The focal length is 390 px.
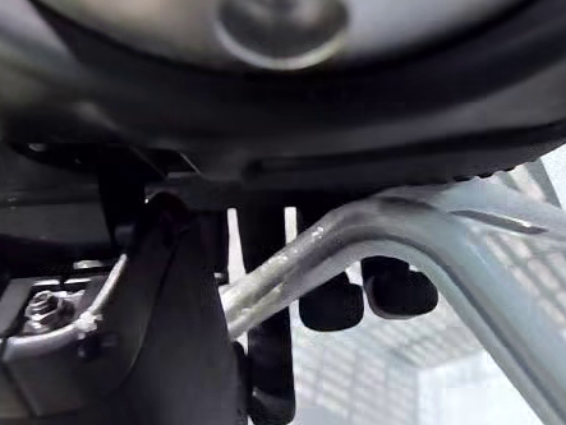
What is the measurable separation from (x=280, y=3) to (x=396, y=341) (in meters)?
0.34

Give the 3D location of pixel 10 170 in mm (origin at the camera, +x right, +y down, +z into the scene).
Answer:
(-42, -7, 58)

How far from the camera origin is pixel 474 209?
110mm

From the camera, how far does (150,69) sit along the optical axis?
49mm

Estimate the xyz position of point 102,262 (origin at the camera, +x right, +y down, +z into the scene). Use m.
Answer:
(-0.028, 0.008, 0.059)

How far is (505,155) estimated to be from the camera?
0.07 meters

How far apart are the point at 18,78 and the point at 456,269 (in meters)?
0.08

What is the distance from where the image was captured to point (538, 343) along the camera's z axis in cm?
7.4

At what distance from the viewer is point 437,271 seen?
0.08m

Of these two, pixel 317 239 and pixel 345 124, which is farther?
pixel 317 239

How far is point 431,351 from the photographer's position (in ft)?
1.12

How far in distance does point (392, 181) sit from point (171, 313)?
0.04m

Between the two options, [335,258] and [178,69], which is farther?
[335,258]

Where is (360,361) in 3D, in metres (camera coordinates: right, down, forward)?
(0.069, 0.133, 0.342)

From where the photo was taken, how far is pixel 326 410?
313 mm

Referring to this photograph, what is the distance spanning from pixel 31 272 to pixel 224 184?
0.128 feet

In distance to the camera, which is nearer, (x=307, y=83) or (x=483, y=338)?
(x=307, y=83)

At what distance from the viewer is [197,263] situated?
0.232 ft

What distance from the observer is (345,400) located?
318 mm

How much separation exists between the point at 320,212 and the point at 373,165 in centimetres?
3.2
